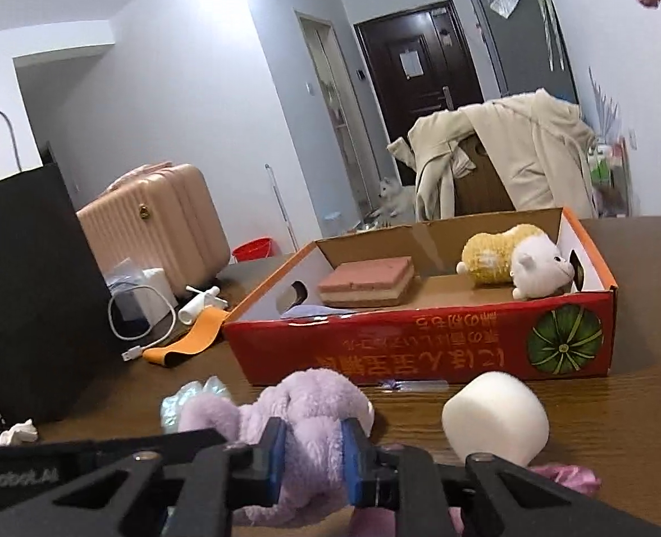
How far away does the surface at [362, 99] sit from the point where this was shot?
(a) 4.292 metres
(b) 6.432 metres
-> (a) 4.292 metres
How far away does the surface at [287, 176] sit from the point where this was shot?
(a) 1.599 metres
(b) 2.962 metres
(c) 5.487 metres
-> (b) 2.962 metres
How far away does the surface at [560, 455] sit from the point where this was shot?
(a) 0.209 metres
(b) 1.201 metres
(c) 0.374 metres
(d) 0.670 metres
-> (a) 0.209 metres
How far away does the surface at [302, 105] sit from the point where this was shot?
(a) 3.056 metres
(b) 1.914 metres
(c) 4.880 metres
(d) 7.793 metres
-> (a) 3.056 metres
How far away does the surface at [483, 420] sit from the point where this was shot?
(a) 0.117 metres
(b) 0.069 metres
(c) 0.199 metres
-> (c) 0.199 metres
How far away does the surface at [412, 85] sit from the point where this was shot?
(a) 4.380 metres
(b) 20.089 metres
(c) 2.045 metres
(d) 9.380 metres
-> (a) 4.380 metres
